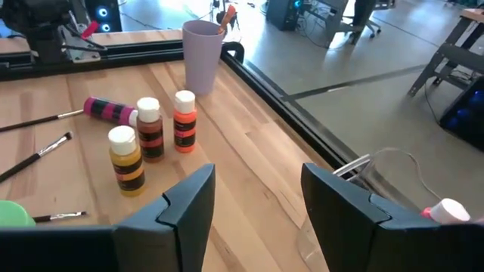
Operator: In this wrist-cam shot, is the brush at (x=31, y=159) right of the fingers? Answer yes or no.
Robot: no
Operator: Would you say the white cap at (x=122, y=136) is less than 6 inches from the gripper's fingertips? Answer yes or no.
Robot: no
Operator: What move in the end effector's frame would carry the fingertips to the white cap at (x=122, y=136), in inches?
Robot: left 5.5 inches, then down 1.6 inches, then forward 6.0 inches
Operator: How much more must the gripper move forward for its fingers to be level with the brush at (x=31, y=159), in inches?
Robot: ~8.0 inches
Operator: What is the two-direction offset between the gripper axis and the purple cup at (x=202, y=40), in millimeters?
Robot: left 80 millimeters, then up 57 millimeters
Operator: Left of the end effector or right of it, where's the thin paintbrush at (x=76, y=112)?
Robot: left
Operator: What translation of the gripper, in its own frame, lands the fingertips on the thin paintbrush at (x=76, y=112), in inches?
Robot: left 11.4 inches, then down 2.2 inches, then forward 11.9 inches
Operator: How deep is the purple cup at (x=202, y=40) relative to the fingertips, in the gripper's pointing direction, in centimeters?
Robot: ~36.9 centimeters
